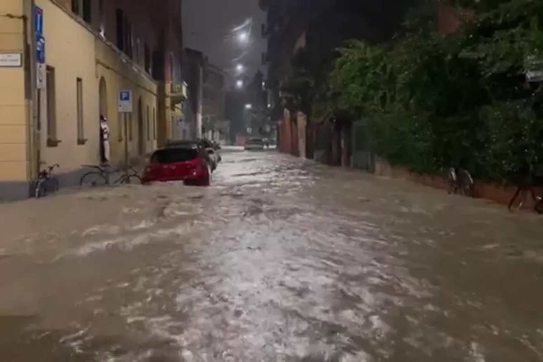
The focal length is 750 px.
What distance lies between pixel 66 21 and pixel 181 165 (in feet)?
16.6

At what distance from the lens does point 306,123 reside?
49594 mm

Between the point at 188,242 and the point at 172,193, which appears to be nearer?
the point at 188,242

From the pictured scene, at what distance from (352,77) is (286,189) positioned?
21.0 ft

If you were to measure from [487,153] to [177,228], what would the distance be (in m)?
6.81

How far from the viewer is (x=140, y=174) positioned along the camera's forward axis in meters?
21.9

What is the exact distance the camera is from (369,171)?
1180 inches

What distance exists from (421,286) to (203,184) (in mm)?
12691

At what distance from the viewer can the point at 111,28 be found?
97.9 feet

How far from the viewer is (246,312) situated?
21.1 feet

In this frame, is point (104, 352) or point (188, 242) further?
point (188, 242)

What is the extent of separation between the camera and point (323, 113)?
3562 centimetres

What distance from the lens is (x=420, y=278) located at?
7.89 m

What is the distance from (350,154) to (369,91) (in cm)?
1106

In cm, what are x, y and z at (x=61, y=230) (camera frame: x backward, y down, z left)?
(-1180, 78, 329)

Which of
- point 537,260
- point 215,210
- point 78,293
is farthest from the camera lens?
point 215,210

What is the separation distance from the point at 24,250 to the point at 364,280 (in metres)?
4.74

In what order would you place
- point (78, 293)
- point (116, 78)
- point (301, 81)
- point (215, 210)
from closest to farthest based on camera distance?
1. point (78, 293)
2. point (215, 210)
3. point (116, 78)
4. point (301, 81)

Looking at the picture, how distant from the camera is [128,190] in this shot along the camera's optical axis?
768 inches

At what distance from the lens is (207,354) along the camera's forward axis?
529 cm

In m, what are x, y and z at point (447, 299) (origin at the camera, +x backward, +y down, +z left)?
(-6.95, 1.10, -1.63)

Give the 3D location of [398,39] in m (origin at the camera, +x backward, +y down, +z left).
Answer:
(-29.41, -5.53, -4.98)
